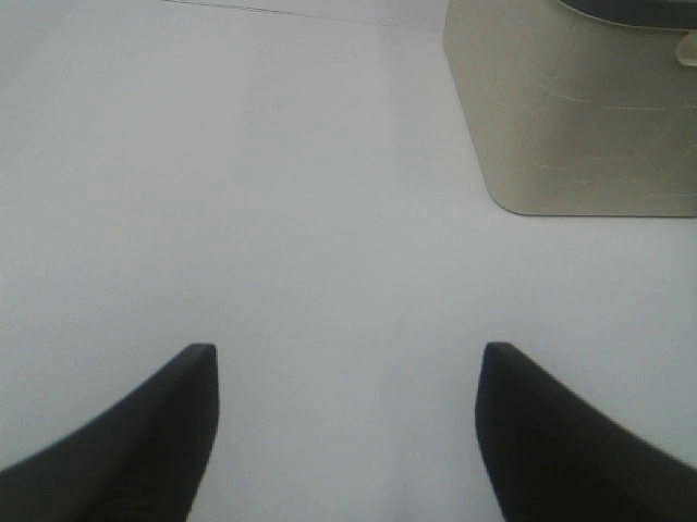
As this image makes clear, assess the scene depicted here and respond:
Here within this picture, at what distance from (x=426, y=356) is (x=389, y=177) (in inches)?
7.04

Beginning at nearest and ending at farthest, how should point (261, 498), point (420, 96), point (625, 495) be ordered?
point (625, 495)
point (261, 498)
point (420, 96)

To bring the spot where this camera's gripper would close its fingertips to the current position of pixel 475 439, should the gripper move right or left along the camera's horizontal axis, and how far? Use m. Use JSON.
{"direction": "right", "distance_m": 0.079}

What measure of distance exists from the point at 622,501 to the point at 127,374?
343 mm

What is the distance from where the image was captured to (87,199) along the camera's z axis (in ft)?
1.48

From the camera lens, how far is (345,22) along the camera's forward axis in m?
0.67

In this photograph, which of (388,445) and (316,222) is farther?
(316,222)

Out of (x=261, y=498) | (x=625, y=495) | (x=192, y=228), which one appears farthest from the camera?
(x=192, y=228)

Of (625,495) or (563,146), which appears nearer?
(625,495)

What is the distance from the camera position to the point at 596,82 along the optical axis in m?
0.35

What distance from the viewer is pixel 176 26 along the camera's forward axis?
24.83 inches

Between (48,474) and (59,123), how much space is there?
513 millimetres

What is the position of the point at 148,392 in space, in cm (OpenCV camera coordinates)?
(-3.4, 2.6, 9.4)

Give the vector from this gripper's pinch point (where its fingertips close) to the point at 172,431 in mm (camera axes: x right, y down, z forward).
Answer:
(-30, 0, -29)

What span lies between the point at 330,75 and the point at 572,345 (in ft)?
1.21

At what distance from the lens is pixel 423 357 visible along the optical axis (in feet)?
1.24

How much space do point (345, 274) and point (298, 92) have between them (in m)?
0.24

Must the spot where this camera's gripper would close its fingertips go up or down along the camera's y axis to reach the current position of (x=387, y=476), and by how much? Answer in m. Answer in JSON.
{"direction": "down", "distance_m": 0.108}

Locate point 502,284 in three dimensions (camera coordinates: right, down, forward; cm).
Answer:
(11.9, 3.3, 42.3)

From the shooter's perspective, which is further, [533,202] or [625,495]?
[533,202]

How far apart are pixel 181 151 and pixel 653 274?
1.357ft

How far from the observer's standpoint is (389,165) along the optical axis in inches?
19.78

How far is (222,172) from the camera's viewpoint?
18.95 inches

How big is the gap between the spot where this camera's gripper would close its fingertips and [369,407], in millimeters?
245

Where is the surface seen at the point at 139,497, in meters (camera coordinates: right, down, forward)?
(-0.030, 0.036, 0.079)

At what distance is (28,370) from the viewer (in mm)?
352

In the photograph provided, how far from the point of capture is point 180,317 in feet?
1.26
